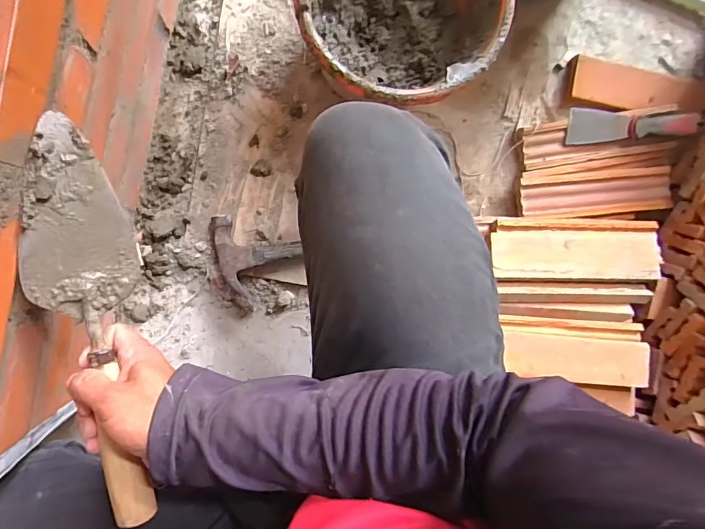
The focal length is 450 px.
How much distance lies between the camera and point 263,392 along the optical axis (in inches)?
13.14

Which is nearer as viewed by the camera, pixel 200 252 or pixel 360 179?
pixel 360 179

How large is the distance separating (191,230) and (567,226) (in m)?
0.519

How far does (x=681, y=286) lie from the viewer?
2.172 feet

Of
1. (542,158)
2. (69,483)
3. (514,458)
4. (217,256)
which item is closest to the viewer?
(514,458)

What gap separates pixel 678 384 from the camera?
604 millimetres

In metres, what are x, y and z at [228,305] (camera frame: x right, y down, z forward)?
(-0.181, 0.061, 0.642)

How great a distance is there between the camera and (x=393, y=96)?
524 mm

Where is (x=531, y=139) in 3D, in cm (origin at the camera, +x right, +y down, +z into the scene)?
(25.8, -18.0, 71.3)

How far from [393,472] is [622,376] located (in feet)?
1.433

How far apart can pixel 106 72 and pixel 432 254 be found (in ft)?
1.185

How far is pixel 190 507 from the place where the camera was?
397mm

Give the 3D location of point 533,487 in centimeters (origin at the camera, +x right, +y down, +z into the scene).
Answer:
(9.2, 11.6, 23.9)

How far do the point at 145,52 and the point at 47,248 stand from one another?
1.063 feet

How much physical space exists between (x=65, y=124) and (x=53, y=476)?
334mm

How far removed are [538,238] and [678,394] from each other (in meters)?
0.253

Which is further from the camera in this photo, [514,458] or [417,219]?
[417,219]

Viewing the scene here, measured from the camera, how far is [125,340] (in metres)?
0.336

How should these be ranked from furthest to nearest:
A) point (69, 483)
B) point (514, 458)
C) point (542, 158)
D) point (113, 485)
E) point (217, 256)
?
point (542, 158), point (217, 256), point (69, 483), point (113, 485), point (514, 458)

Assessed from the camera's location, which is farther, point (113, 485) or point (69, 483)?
point (69, 483)

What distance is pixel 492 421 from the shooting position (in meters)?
0.288

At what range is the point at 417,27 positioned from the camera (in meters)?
0.615

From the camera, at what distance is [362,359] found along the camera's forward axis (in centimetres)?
38.0
